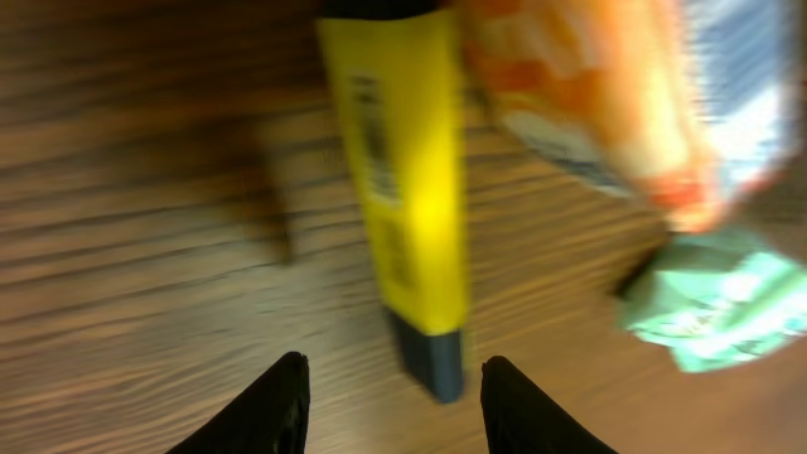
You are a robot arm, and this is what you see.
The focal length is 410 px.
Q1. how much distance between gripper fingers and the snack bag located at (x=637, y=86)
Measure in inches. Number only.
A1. 2.9

